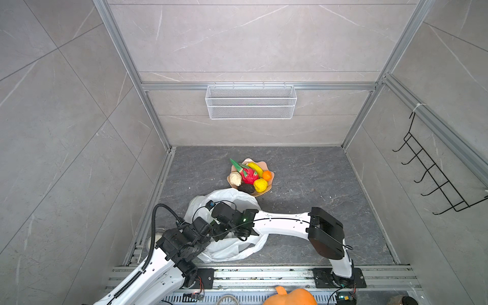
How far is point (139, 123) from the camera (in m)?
0.968
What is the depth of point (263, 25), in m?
0.739
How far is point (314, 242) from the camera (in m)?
0.469
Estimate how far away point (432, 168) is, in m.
0.685
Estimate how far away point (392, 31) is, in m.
0.773
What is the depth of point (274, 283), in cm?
74.3
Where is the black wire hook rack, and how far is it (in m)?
(457, 202), 0.594 m
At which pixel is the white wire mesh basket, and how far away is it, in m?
(274, 104), 0.897 m
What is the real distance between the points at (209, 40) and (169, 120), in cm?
52.2
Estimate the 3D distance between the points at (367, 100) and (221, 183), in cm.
91.2
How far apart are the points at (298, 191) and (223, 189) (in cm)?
43.1
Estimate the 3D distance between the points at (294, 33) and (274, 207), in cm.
79.0
